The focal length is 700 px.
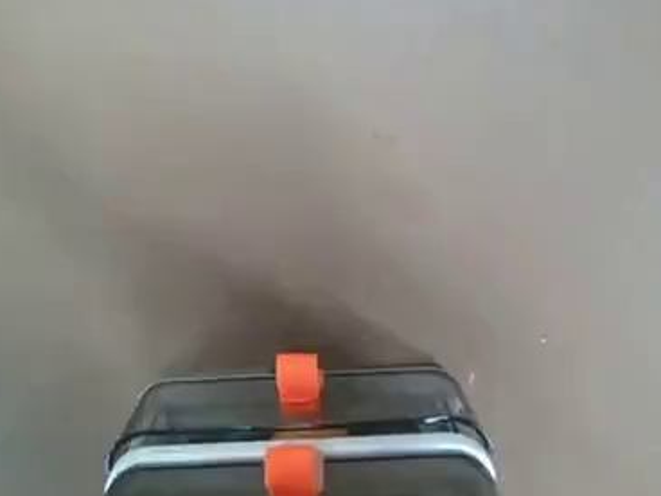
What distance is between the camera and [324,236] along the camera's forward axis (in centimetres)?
26.0

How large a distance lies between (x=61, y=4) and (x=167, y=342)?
4.89 inches

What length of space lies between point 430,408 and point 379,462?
0.111 ft

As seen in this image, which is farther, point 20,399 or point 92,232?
point 20,399

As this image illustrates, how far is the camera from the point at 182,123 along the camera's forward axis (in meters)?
0.247

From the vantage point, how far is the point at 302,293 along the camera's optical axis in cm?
26.7

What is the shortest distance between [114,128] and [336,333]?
0.363 feet

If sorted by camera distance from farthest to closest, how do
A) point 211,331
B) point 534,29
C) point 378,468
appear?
1. point 211,331
2. point 534,29
3. point 378,468

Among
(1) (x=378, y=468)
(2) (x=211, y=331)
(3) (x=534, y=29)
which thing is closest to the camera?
(1) (x=378, y=468)

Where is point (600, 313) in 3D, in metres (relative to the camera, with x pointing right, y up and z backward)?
(0.106, -0.026, -0.270)

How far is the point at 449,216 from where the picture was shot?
258 millimetres

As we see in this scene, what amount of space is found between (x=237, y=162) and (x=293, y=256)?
40mm

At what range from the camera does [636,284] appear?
26.6 centimetres

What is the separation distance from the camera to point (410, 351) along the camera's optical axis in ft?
0.899

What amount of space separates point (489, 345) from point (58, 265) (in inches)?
6.65

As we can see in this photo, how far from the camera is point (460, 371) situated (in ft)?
0.909

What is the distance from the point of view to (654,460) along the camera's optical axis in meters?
0.291

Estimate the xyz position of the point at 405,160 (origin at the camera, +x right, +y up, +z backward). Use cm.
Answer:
(2.7, 3.0, -25.2)

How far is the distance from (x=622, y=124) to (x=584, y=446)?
0.439 feet

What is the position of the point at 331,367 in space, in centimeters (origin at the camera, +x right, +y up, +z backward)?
(0.0, -4.8, -27.6)

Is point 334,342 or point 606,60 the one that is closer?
point 606,60

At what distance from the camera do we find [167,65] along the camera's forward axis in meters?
0.242

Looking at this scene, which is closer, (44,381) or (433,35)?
(433,35)
